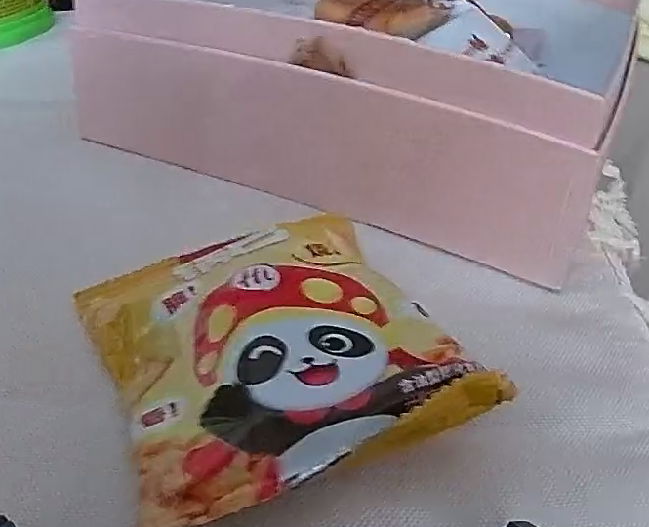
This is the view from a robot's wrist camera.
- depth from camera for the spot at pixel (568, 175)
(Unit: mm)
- 206 millimetres
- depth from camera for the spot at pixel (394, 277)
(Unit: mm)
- 226 millimetres
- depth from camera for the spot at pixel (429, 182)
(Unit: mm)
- 228 millimetres
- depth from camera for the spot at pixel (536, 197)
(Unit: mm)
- 214 millimetres
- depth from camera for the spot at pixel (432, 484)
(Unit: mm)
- 163 millimetres
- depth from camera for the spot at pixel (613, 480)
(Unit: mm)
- 168 millimetres
